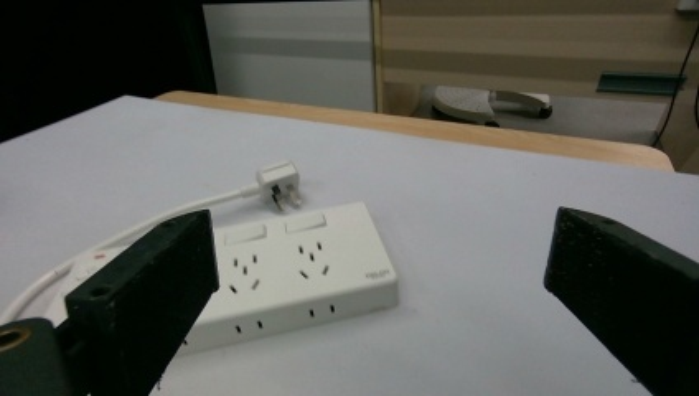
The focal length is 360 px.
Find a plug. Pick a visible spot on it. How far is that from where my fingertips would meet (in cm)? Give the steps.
Where the fingertips would meet: pixel (377, 218), depth ≈ 11.2 cm
Plug: pixel (277, 177), depth ≈ 31.1 cm
Forward = object depth − fingertip depth = 31.1 − 11.2 = 19.9 cm
Right of the fingertips ≈ -7.0 cm
Down from the fingertips ≈ -2.4 cm
Straight-line distance = √(forward² + right² + down²) = √(19.9² + (-7.0)² + (-2.4)²) = 21.2 cm
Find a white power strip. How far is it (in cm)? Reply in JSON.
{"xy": [307, 273], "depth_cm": 22.4}
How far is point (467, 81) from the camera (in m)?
1.35
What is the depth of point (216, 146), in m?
0.44
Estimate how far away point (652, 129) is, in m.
1.57
